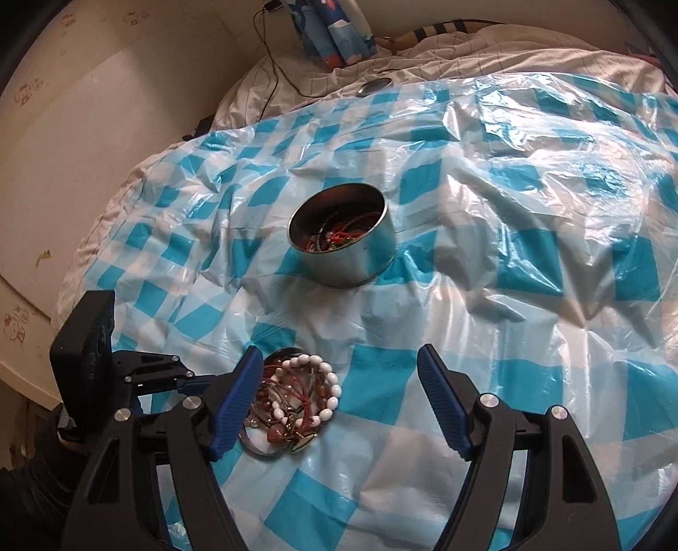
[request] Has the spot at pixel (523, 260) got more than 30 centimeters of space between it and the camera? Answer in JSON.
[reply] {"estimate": false}
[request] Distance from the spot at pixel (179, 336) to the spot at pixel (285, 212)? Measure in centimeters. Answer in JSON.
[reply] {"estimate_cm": 20.7}
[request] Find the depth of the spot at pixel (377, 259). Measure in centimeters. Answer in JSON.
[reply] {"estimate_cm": 22.4}
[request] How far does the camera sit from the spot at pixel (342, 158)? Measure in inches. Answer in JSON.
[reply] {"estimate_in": 13.8}
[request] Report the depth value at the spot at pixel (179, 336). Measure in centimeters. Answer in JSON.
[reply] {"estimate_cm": 25.9}
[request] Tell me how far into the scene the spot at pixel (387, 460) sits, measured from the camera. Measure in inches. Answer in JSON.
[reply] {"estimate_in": 5.2}
